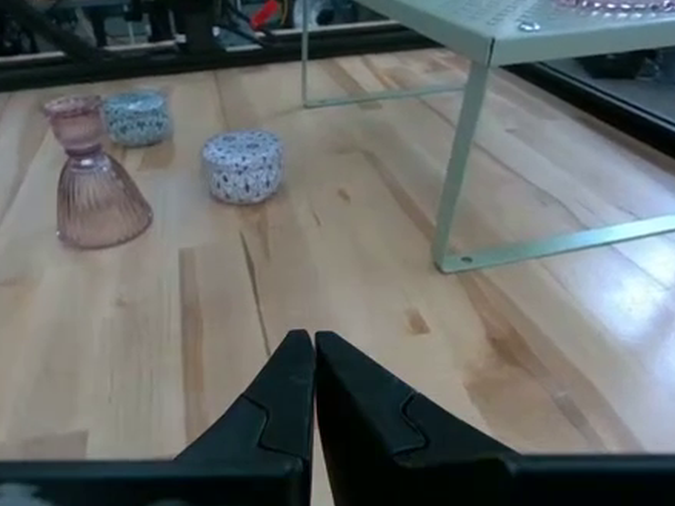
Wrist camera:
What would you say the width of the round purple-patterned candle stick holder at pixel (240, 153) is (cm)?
5.8
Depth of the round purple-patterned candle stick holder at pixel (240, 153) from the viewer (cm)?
36.3
